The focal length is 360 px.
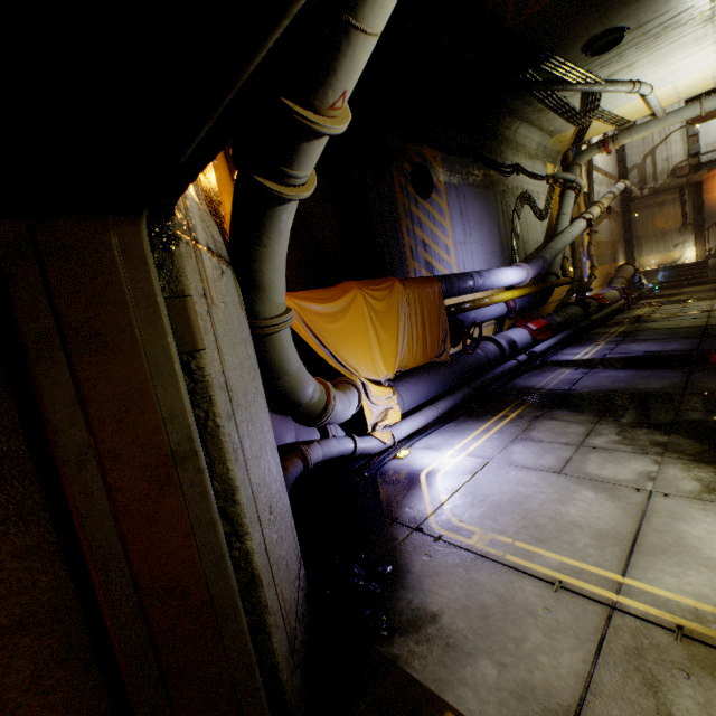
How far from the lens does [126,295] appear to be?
42.2 inches

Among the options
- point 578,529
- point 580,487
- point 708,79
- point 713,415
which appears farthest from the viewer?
point 708,79

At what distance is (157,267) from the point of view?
1178 millimetres

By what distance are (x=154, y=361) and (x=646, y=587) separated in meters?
3.06

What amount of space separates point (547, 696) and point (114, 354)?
247 cm

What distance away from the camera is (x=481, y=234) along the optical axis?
10.5 metres

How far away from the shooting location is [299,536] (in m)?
3.49

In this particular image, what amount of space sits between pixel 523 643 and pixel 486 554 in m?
0.75

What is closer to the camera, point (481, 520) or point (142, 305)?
point (142, 305)

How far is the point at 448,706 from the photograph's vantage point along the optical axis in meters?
1.80

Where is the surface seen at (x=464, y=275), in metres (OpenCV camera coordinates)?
(2.25, -1.73, 7.55)

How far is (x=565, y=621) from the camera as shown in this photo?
7.02ft

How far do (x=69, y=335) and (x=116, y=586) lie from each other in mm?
729

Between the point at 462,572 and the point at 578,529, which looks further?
the point at 578,529

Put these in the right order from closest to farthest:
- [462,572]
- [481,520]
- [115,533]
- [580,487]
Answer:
[115,533], [462,572], [481,520], [580,487]

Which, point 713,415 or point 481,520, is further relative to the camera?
point 713,415

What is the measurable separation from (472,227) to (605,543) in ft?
30.2

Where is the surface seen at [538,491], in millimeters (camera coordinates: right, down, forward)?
(1757, 1300, 3480)

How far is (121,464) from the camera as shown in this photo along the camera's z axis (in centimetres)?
105

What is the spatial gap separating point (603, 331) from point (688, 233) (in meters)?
17.8

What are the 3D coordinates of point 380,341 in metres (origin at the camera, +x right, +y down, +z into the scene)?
(0.35, -0.25, 5.50)

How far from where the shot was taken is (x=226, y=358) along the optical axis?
1.70 meters

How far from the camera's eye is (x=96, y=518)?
3.29ft
